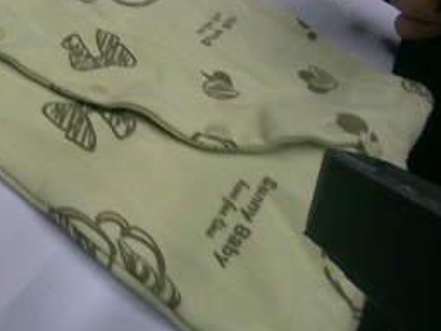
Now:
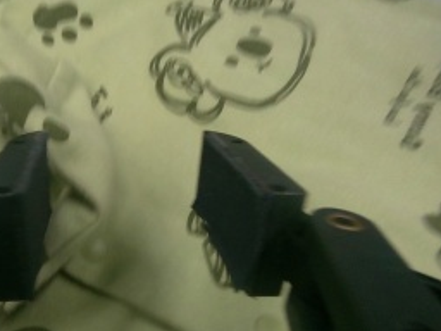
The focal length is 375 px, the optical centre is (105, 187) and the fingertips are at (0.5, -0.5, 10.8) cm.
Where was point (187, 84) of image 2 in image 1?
out of view
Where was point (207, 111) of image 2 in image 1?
out of view
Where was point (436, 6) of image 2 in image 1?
out of view
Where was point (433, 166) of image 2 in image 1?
[215, 55]
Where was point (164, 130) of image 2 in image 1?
out of view
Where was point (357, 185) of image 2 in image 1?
[171, 51]
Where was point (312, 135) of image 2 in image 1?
[153, 25]
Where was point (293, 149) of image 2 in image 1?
[140, 28]
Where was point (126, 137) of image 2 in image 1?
out of view
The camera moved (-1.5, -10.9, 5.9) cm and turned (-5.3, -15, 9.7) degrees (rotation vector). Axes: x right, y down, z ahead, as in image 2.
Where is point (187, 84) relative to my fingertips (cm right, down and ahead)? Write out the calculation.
Match in image 1: out of view, so can't triangulate
Estimated depth ≈ 16.8 cm
Right of the camera = (x - centre x) * depth / focal length = (187 - 105) * 16.8 / 375 = 3.7 cm
Down from the camera = (y - centre y) * depth / focal length = (84 - 187) * 16.8 / 375 = -4.6 cm
Offset = (right, down, depth) - fingertips = (3.7, -4.6, 16.8) - (0.5, -0.5, 10.8) = (3.2, -4.1, 6.0) cm
Between the fingers? no
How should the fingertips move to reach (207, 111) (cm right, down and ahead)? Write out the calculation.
Match in image 1: out of view, so can't triangulate
Estimated depth ≈ 16.0 cm
Right of the camera = (x - centre x) * depth / focal length = (207 - 105) * 16.0 / 375 = 4.4 cm
Down from the camera = (y - centre y) * depth / focal length = (111 - 187) * 16.0 / 375 = -3.2 cm
Offset = (right, down, depth) - fingertips = (4.4, -3.2, 16.0) - (0.5, -0.5, 10.8) = (3.9, -2.7, 5.2) cm
Between the fingers? no
